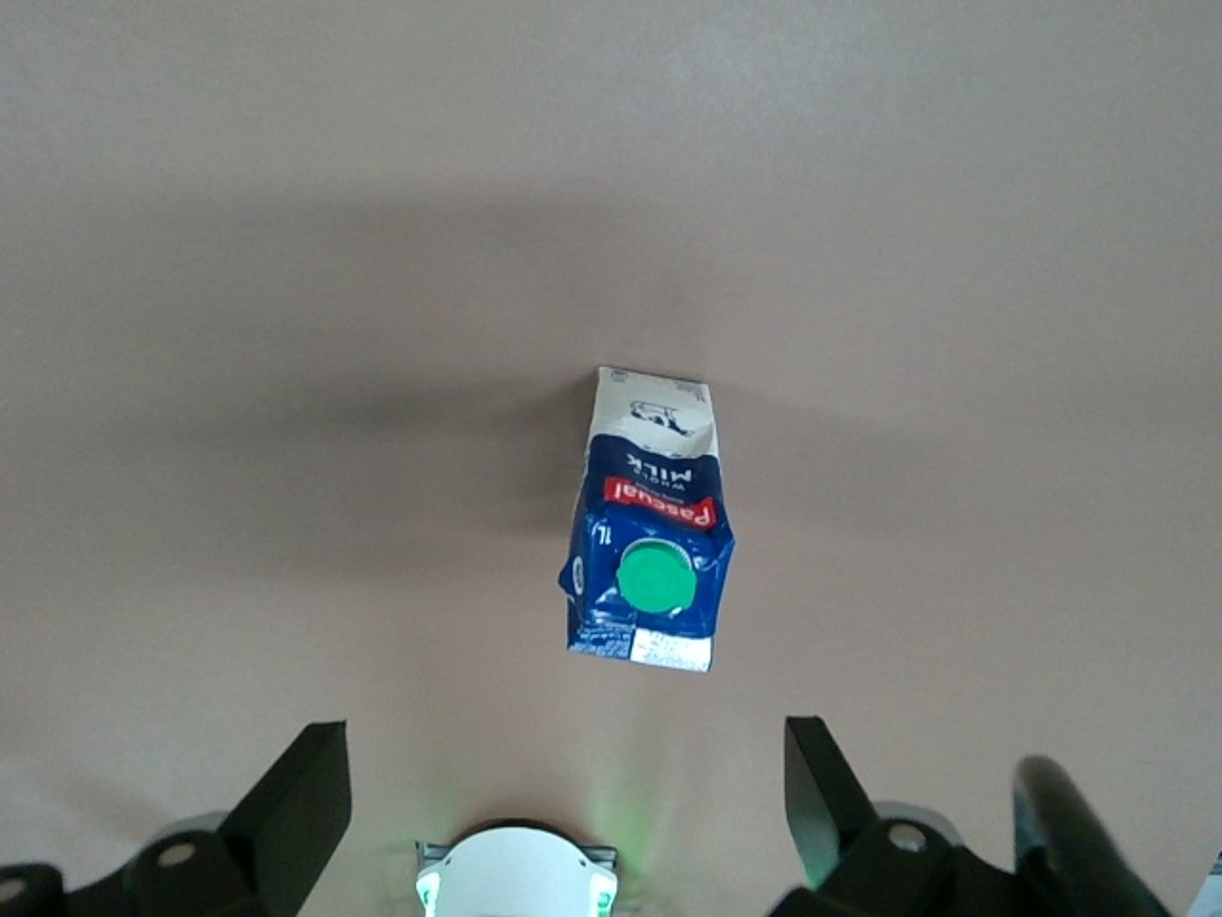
| the green cap width (centimetres) | 3.5 |
